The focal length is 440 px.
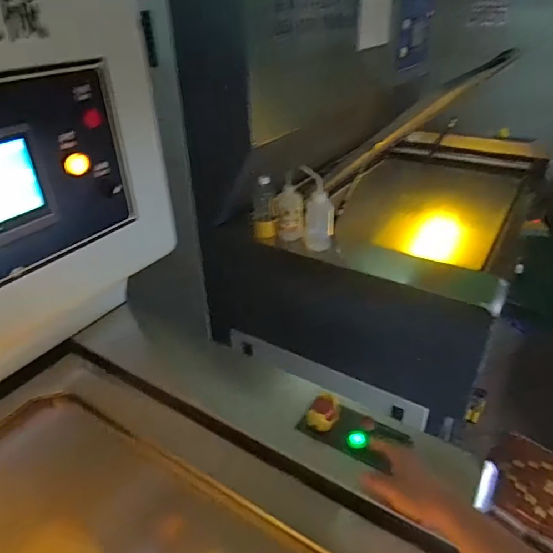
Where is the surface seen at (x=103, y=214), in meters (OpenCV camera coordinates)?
(-0.276, -0.100, 0.702)

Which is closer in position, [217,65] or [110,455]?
[110,455]

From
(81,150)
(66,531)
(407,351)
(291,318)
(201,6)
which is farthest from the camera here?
(291,318)

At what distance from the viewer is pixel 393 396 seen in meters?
1.42

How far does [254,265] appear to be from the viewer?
1600mm

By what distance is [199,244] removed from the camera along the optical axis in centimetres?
160.7

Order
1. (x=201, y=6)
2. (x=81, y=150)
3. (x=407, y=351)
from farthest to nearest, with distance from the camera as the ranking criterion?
(x=407, y=351) → (x=201, y=6) → (x=81, y=150)

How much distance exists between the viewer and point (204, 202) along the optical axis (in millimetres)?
1549

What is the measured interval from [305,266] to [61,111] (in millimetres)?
986

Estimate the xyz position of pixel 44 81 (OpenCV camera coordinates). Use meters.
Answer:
(-0.309, -0.259, 0.585)

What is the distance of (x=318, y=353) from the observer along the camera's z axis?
5.210 feet

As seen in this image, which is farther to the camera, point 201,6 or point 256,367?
point 256,367

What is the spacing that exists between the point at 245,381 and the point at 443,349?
775 mm

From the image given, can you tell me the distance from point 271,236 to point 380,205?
94.1cm

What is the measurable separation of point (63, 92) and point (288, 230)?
83.3 cm

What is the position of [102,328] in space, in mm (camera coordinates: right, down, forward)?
(-423, 128, 1071)

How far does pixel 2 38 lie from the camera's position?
21.03 inches

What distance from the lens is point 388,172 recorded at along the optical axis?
2110 millimetres

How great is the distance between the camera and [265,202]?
136.8 cm

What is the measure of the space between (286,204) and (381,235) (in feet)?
3.08

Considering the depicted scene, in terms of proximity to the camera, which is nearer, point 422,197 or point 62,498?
point 62,498

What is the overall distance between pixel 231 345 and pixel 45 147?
3.919ft

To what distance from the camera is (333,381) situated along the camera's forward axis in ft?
5.15
